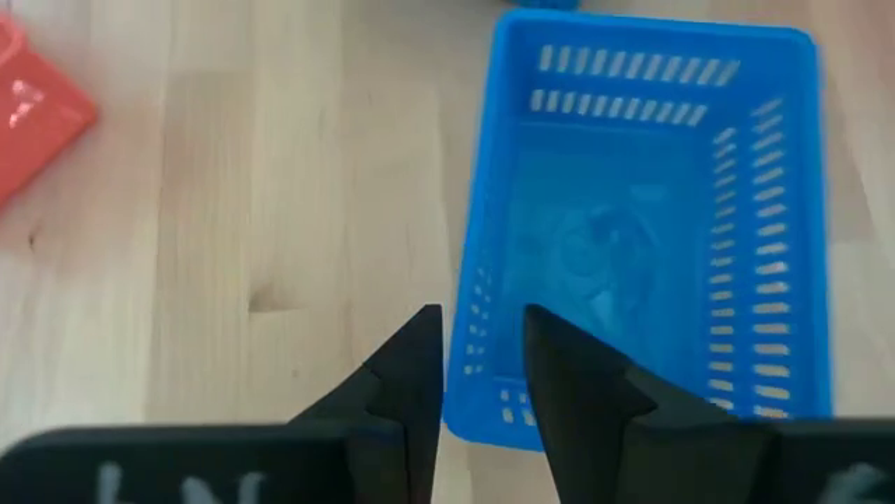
<question>Which vertical rule-of-thirds line is the orange basket located at [48, 112] farther from: left or right?</question>
<answer>Right</answer>
<question>To push the blue basket located at [648, 207] aside, should the gripper travel along the left or right part of the frame?</question>
<answer>Right</answer>
<question>Does the part of the blue basket located at [648, 207] lie within pixel columns 0 to width / 2?</question>
<answer>No</answer>
